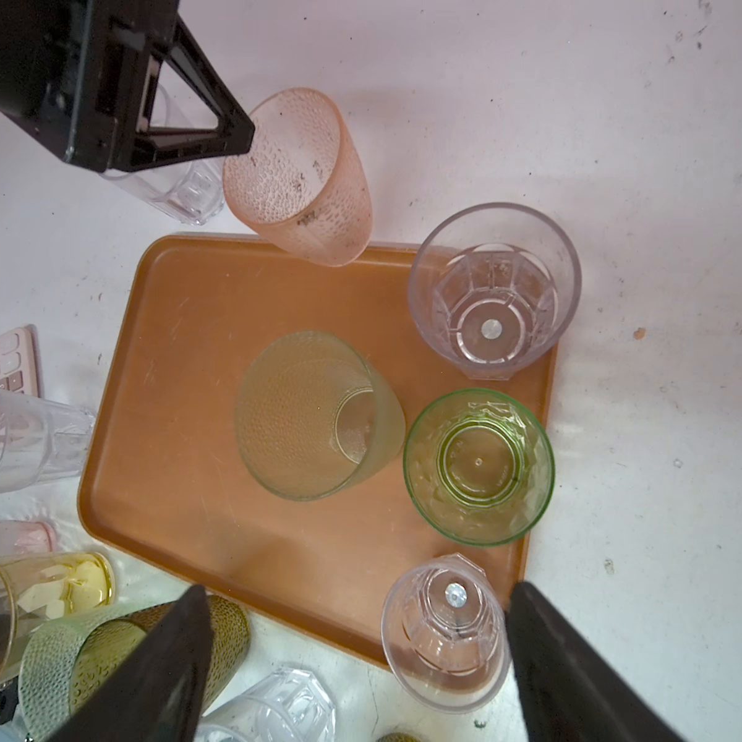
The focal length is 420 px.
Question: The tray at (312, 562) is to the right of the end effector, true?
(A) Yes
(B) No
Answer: B

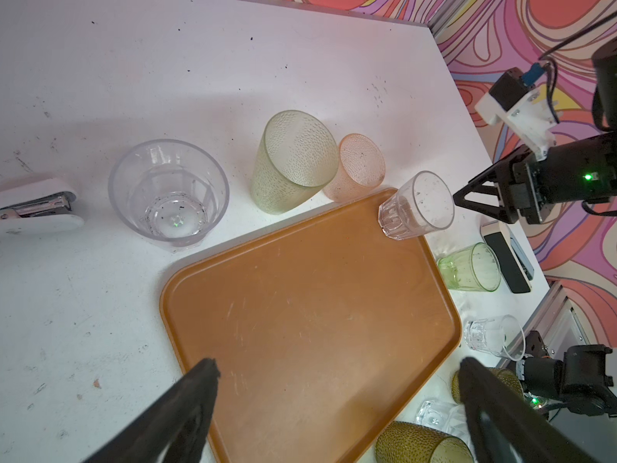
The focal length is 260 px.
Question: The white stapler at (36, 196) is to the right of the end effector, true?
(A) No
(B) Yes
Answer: A

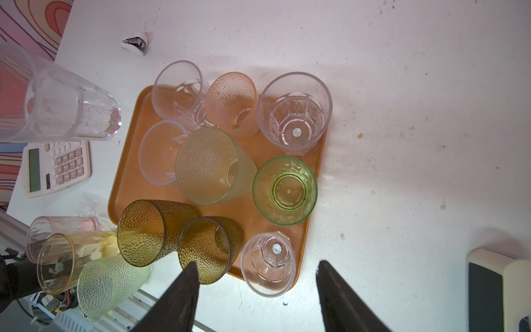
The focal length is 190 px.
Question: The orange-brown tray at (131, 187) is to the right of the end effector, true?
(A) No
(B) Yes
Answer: A

